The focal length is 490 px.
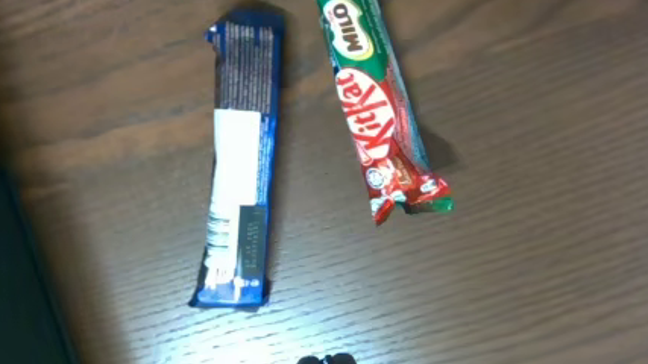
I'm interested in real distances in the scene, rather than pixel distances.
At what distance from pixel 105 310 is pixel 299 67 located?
16.5 centimetres

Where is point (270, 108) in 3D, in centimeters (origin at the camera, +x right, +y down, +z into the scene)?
(-2.3, -3.2, 21.7)

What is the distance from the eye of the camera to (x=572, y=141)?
229 mm

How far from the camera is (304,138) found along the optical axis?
0.240 meters

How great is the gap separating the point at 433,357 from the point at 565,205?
98mm

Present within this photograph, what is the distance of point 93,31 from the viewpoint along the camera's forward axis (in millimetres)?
244

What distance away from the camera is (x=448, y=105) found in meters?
0.232

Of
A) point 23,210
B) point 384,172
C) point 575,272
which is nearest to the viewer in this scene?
point 384,172

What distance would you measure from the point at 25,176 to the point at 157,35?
0.103 metres

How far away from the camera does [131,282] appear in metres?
0.257

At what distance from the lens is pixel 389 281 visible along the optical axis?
244mm

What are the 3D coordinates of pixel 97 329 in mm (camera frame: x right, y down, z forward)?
(-123, 81, 262)

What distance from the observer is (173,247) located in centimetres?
25.2

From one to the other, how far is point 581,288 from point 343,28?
0.167 meters

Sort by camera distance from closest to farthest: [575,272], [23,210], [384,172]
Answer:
[384,172]
[575,272]
[23,210]

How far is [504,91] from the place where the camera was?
230mm

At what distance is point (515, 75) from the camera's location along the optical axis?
0.228m

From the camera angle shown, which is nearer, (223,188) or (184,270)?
(223,188)

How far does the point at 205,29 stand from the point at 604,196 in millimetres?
204

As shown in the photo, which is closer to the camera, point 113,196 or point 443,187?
point 443,187

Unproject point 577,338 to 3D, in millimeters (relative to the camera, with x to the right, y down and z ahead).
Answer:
(125, 78, 238)

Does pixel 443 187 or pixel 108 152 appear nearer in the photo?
pixel 443 187

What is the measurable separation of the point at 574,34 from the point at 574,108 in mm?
33
